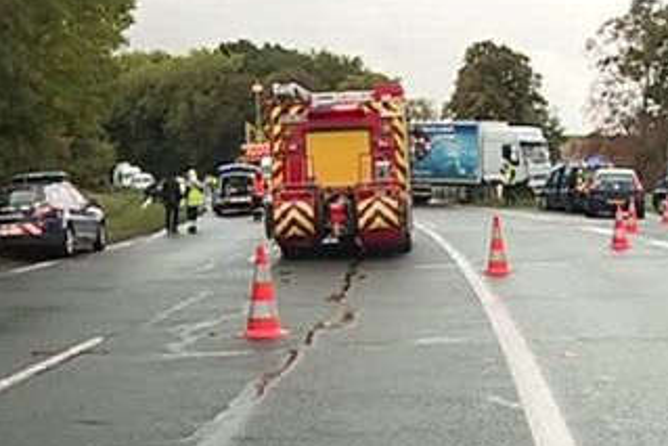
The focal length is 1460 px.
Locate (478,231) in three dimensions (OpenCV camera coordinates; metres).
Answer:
(3.22, 0.18, 32.83)

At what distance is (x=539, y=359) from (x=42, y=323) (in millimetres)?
5794

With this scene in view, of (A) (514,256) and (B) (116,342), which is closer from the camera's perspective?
(B) (116,342)

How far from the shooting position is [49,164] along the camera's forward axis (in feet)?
117

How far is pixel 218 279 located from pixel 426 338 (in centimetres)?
792

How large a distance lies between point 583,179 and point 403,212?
24.6 m

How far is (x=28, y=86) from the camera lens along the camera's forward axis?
31258 millimetres

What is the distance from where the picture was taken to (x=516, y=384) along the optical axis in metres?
9.99

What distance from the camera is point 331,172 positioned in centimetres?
2502

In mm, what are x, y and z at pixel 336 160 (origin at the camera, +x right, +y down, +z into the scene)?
(34, -1081, 25069)

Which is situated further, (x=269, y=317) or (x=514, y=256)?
(x=514, y=256)

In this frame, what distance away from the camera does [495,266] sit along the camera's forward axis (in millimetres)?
19608

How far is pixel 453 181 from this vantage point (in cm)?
6216

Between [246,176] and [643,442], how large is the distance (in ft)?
143

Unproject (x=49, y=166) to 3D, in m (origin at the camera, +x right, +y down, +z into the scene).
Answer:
(-7.09, -1.40, 35.87)

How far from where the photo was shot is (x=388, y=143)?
24.9 metres

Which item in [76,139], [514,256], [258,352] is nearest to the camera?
[258,352]

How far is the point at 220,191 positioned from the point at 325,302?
36008 millimetres

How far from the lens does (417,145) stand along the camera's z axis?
32503 millimetres

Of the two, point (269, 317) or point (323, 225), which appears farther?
point (323, 225)

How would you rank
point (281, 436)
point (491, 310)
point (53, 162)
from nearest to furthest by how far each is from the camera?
1. point (281, 436)
2. point (491, 310)
3. point (53, 162)

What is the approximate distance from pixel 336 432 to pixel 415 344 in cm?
397

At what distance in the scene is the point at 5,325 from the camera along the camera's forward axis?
1472 centimetres
